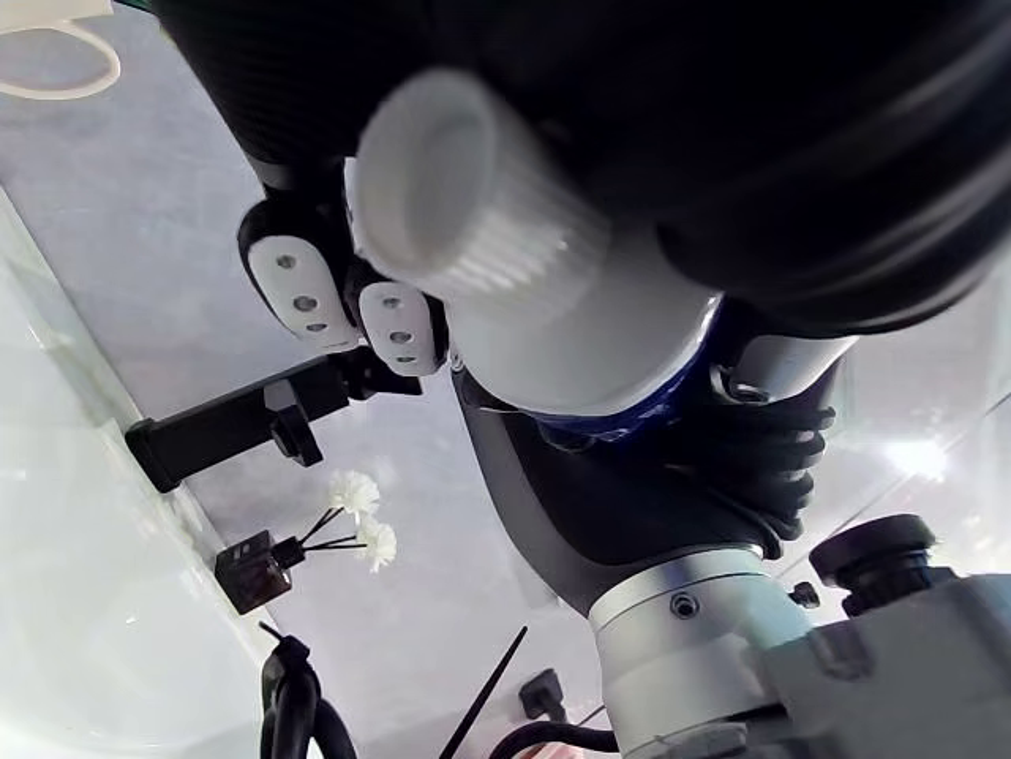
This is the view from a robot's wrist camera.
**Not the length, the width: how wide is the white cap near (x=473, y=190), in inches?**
The white cap near (x=473, y=190): about 1.4 inches.

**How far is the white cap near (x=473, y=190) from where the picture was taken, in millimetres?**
Looks like 57 millimetres.

